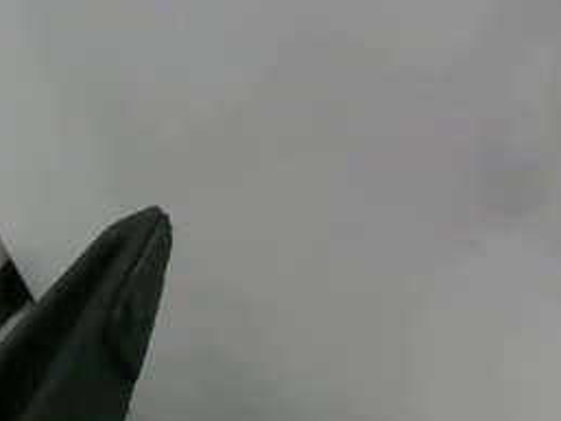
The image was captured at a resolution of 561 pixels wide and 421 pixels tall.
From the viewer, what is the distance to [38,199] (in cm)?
40.8

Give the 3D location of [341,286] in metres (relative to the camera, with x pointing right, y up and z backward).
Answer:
(0.029, -0.037, -0.337)

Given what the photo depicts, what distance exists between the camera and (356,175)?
0.282 metres

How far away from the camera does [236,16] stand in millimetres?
257

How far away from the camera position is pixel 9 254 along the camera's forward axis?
474 millimetres

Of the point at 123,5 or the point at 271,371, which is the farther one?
the point at 271,371

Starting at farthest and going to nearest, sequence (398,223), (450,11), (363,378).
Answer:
(363,378), (398,223), (450,11)

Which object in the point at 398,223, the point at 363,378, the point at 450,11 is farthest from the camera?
the point at 363,378

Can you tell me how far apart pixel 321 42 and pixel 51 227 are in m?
0.239

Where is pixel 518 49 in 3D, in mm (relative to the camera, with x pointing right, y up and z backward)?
(72, 49, -212)

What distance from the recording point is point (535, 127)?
22.8 centimetres

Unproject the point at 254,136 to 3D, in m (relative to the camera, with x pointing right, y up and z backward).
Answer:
(-0.010, 0.029, -0.294)

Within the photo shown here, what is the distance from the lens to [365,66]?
0.803 ft

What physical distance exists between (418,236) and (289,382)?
17.2 cm

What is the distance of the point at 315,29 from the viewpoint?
0.801ft

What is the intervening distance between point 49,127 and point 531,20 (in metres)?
0.237

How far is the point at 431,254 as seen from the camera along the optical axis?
0.962 feet

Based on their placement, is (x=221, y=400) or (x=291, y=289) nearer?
(x=291, y=289)

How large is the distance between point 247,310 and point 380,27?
0.655 ft

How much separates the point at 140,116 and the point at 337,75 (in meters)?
0.102

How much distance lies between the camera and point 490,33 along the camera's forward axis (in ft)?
0.700

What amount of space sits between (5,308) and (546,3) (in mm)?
435

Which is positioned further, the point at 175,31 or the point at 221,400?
the point at 221,400
